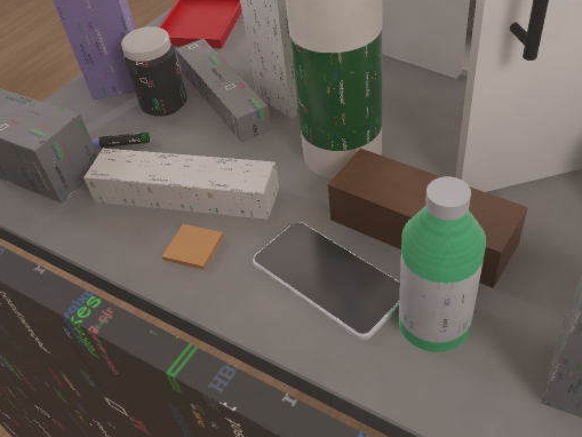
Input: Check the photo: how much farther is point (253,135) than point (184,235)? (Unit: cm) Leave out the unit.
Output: 10.4
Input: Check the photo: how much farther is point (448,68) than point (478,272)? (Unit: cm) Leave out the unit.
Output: 31.3
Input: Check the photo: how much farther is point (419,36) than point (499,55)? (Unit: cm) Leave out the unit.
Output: 25.3
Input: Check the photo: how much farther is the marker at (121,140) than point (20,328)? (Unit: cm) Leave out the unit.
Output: 31.2
